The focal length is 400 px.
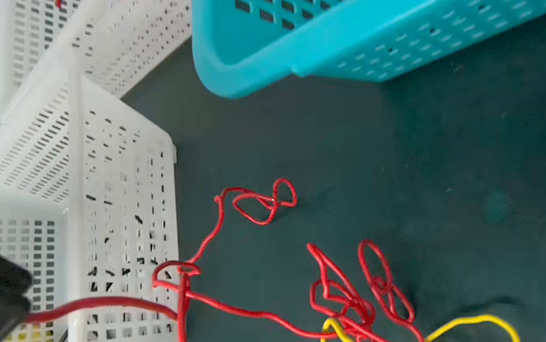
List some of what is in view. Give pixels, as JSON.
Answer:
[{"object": "knot", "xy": [362, 320]}, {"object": "red cable", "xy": [108, 304]}]

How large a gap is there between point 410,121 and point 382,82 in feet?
0.11

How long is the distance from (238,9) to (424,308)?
173 millimetres

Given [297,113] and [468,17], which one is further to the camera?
[297,113]

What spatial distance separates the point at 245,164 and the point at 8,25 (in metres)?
0.36

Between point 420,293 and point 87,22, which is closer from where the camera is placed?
point 420,293

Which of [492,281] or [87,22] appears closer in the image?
[492,281]

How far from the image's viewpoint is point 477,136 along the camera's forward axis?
0.20 meters

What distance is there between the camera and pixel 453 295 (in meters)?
0.19

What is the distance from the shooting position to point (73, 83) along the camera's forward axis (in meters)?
0.32

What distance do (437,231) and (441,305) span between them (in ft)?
0.12

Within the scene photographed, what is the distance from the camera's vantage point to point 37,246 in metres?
0.56

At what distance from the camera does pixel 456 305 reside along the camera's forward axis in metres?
0.19

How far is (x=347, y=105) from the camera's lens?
0.868 feet

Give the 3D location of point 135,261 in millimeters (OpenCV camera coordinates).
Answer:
(-106, 68, 323)

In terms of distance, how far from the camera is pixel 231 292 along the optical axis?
0.32 m

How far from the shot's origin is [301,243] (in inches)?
10.73

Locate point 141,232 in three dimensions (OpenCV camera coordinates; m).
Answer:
(-0.105, 0.049, 0.338)
